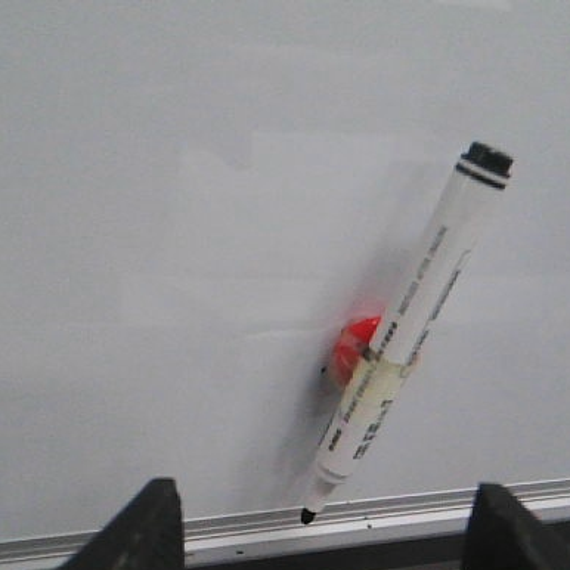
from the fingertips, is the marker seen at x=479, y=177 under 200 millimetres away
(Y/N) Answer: Y
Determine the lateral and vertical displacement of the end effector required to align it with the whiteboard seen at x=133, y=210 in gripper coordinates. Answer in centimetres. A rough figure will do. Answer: left: 5 centimetres; up: 3 centimetres
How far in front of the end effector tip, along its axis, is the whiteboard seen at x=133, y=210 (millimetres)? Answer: 105 millimetres
